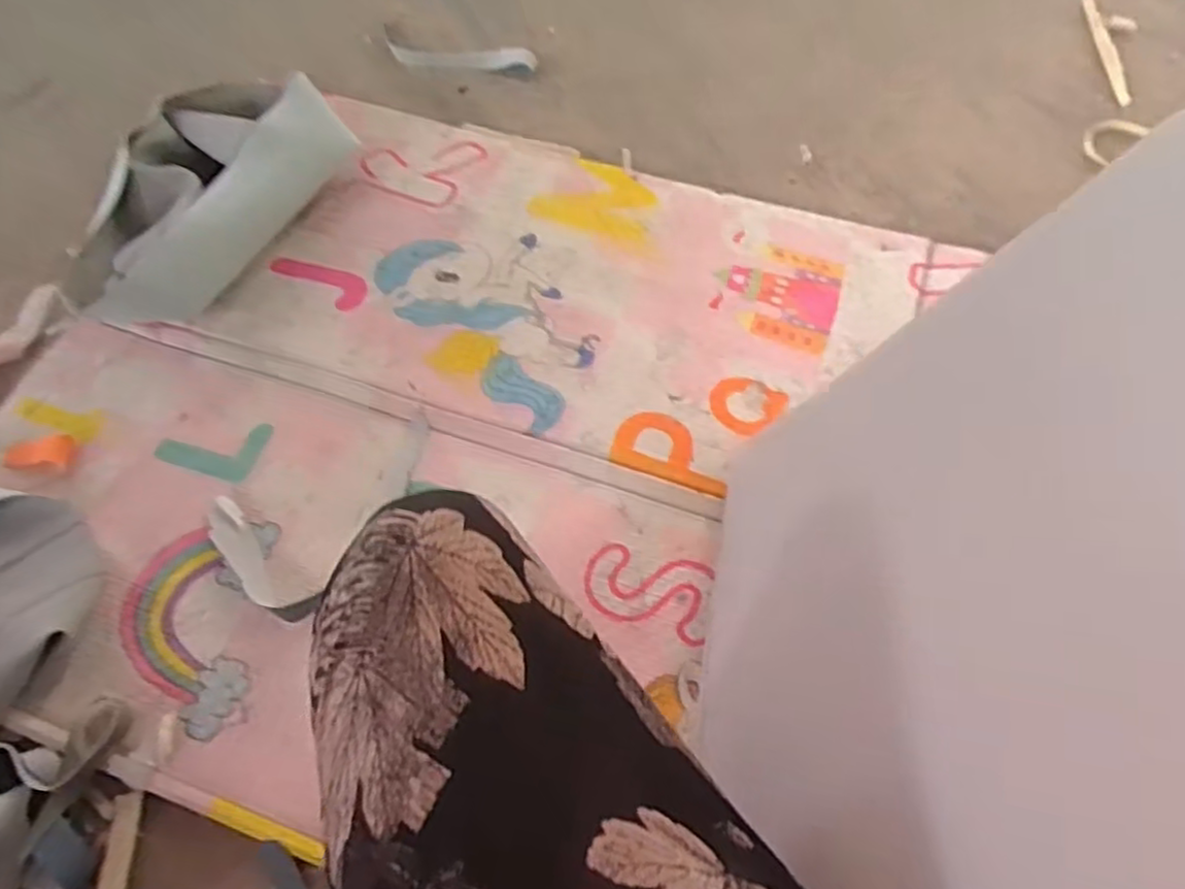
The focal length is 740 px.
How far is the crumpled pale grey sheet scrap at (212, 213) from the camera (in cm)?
87.1
